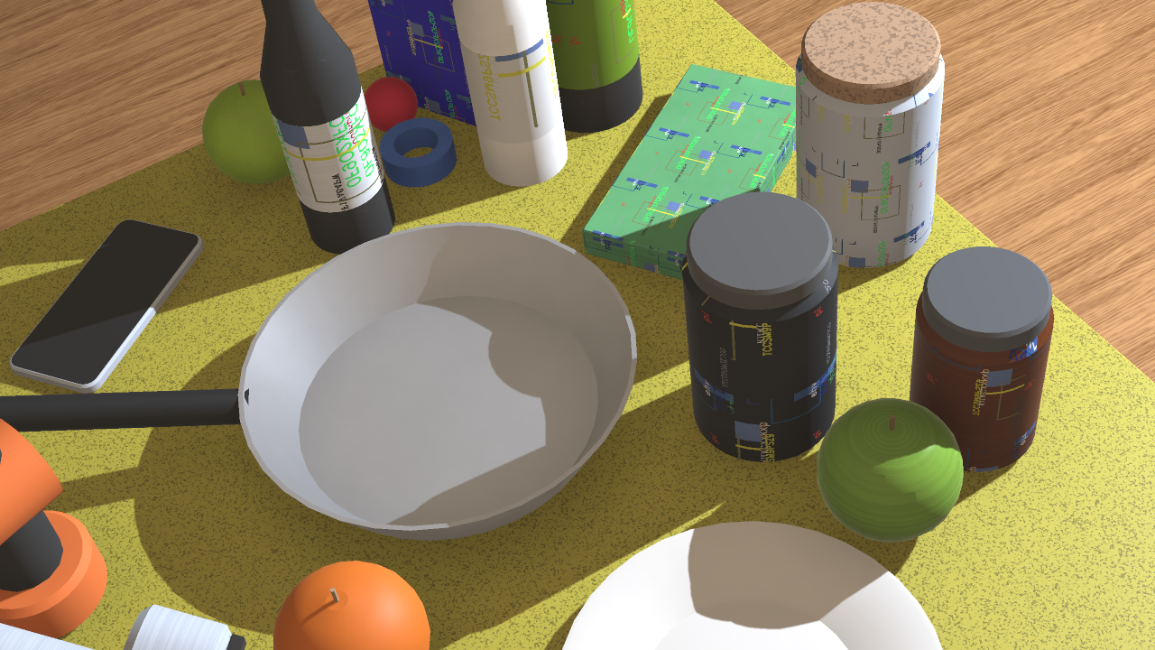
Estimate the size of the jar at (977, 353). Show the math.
True size ≈ 11.9 cm
Endpoints: (961, 454), (996, 247)
Apparent size = √((996 - 961)² + (454 - 247)²) = 210 px
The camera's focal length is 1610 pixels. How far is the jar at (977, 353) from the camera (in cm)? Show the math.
Depth = focal length · true size / apparent size = 1610 · 11.9 / 210 = 91.2 cm
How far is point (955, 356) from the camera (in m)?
0.850
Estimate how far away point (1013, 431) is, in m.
0.892
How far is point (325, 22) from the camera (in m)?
0.990
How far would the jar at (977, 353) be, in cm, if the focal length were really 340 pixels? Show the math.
Depth = focal length · true size / apparent size = 340 · 11.9 / 210 = 19.3 cm
